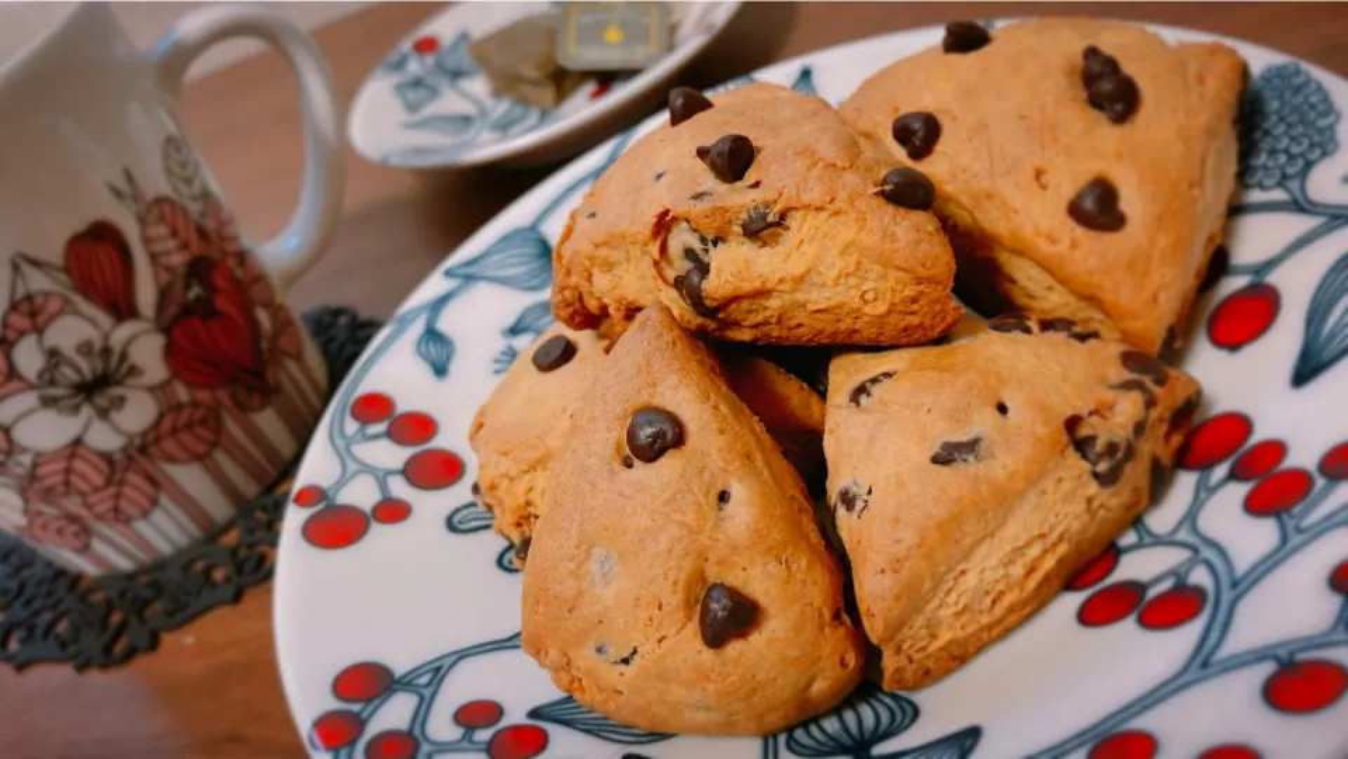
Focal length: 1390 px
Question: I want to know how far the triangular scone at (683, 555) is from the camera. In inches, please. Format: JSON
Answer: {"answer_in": 10.2}

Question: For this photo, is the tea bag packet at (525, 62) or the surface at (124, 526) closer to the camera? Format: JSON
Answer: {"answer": "surface at (124, 526)"}

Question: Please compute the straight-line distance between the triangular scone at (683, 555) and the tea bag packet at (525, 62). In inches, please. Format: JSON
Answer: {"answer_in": 10.8}

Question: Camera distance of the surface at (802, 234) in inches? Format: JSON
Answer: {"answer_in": 10.8}

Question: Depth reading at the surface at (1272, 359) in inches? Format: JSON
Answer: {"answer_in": 11.2}

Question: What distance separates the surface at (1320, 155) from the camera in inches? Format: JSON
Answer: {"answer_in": 11.8}

